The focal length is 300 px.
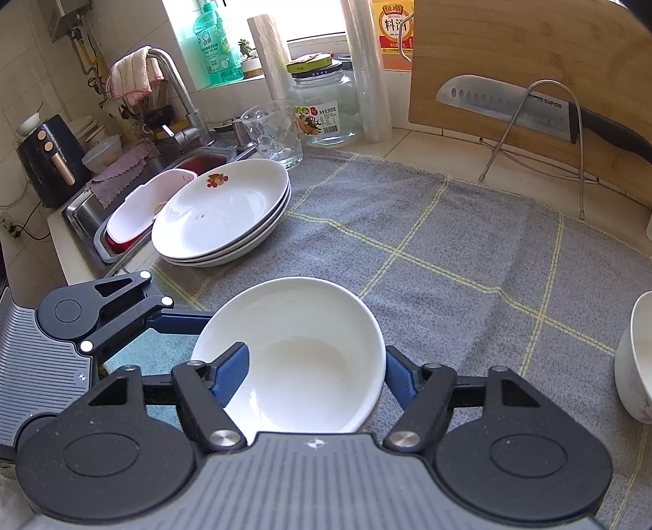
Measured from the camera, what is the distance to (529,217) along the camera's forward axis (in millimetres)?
277

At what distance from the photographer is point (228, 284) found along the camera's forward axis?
29.4cm

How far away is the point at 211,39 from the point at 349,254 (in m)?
0.686

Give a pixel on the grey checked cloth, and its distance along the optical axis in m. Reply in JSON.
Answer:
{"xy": [449, 265], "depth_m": 0.263}

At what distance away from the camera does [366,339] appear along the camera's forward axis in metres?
0.136

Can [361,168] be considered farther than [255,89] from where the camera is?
No

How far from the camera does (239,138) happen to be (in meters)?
0.542

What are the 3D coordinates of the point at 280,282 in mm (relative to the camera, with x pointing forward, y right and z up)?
(165, -25, -9)

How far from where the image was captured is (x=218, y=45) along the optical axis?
571 millimetres

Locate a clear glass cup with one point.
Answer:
[275, 136]

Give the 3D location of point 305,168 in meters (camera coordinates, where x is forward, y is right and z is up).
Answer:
(0.428, -0.029, 0.140)

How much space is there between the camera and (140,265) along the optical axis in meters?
0.366

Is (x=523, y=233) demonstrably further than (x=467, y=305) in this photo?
Yes

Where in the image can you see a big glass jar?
(326, 109)

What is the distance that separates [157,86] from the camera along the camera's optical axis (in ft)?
2.342

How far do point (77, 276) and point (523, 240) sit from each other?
0.648m

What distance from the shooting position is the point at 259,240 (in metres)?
0.300

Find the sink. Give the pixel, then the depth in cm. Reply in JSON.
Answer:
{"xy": [85, 212], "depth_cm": 69.8}

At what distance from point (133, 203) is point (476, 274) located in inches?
25.36

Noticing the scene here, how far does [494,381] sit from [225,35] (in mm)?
812

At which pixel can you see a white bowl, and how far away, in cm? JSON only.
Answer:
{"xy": [297, 359], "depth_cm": 15.6}

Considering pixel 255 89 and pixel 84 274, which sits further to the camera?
pixel 255 89
